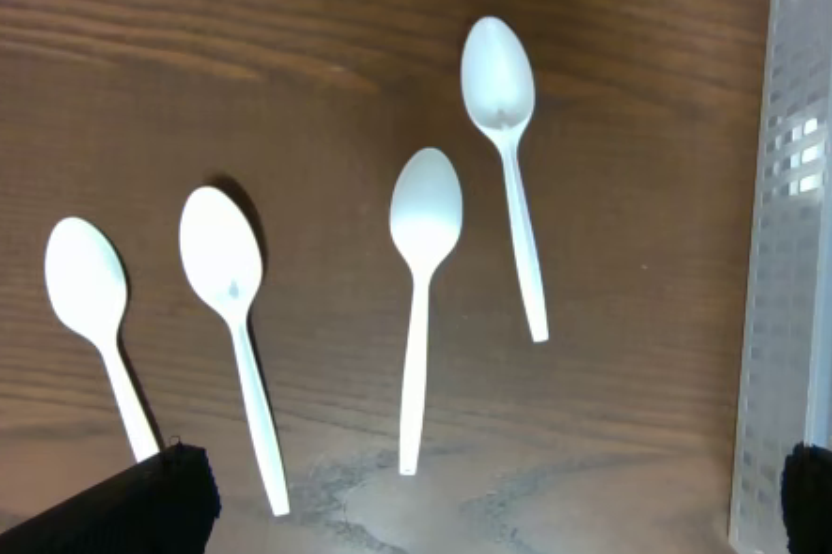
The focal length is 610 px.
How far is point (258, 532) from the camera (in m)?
0.309
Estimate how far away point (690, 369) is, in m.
0.327
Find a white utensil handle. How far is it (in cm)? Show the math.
Location: (258, 415)
Edges: (235, 323), (283, 512)
Apparent size = sqrt((283 - 235)**2 + (512 - 323)**2) = 195 px
Real size ~ 10.0 cm
Distance = focal length * real size / apparent size = 610 * 10.0 / 195 = 31.3 cm
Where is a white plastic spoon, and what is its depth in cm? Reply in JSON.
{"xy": [425, 203], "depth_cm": 31.7}
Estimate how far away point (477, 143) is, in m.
0.325
